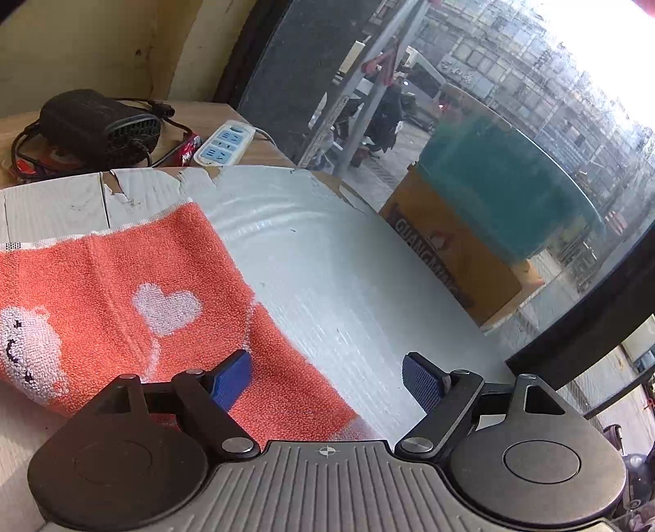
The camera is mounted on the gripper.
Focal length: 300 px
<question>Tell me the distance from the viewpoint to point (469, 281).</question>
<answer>47.6 cm</answer>
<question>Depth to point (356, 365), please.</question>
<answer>22.2 cm</answer>
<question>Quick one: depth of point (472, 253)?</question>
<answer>45.9 cm</answer>
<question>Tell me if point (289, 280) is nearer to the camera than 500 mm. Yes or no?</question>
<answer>Yes</answer>
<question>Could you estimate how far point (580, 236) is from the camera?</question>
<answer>30.4 cm</answer>
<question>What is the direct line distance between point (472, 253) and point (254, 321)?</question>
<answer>39.3 cm</answer>
